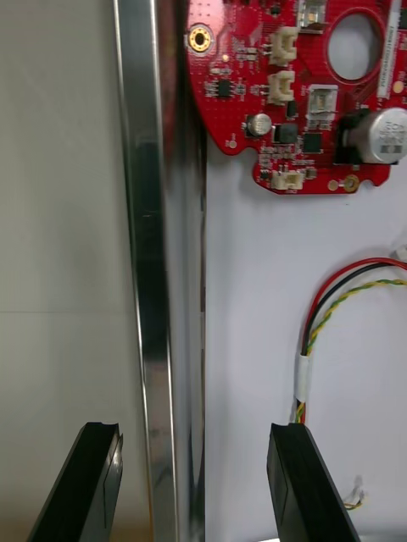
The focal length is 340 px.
<question>What's the distance from my viewpoint to the spot at (297, 305) (millimetres)? Answer in JSON.</question>
<answer>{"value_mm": 139}</answer>
<question>Camera distance of the spot at (319, 378) (millimetres)? Answer in JSON.</question>
<answer>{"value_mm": 151}</answer>
<question>The spot at (87, 184) further away than the circuit board at (287, 93)? Answer in JSON.</question>
<answer>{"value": true}</answer>
<question>the spot at (35, 358) vs the spot at (138, 79), which is further away
Answer in JSON.</question>
<answer>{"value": "spot at (35, 358)"}</answer>
